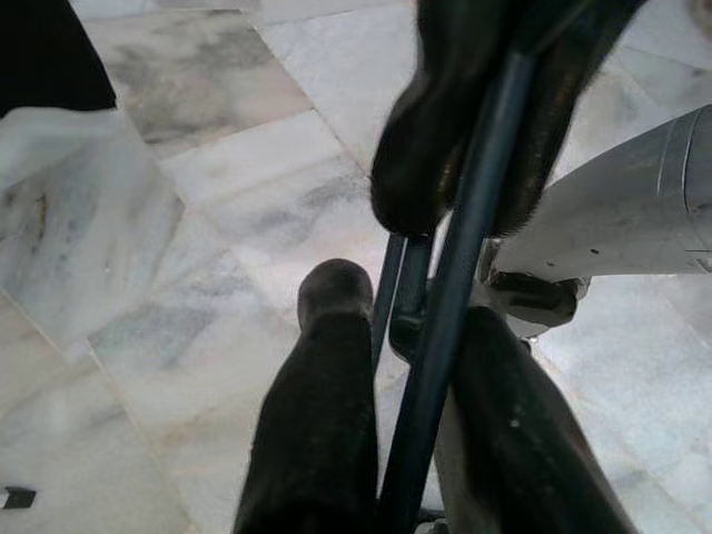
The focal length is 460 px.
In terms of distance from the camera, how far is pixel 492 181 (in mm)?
70

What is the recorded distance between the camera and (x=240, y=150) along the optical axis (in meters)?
0.856

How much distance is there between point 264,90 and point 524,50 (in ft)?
3.024

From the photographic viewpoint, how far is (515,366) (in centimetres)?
6.7

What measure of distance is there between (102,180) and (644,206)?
0.865 meters

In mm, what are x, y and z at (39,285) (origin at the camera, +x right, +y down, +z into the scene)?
(-535, 30, 755)

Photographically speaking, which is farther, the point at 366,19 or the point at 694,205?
the point at 366,19

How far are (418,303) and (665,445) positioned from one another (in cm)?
85.8

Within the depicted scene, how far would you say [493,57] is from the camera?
6.6cm

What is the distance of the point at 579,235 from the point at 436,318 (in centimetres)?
25.0

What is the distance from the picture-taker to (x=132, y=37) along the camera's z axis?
92.1 centimetres

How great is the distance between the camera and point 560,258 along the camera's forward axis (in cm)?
31.4

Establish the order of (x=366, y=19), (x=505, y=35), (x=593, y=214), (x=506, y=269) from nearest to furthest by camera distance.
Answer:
(x=505, y=35), (x=593, y=214), (x=506, y=269), (x=366, y=19)

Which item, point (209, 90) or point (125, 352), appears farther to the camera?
point (209, 90)

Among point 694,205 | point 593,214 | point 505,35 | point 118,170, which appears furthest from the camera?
point 118,170

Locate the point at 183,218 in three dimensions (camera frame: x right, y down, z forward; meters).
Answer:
(-0.313, -0.087, 0.806)

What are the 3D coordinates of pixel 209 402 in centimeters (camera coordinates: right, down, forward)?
(-23.4, 21.3, 71.1)

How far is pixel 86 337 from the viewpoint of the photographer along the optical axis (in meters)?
0.730

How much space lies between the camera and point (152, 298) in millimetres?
757

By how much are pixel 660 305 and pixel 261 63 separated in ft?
2.957

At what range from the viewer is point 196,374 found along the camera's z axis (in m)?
0.723

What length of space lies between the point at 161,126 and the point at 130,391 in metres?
0.492

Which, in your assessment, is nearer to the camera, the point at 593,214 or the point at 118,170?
the point at 593,214
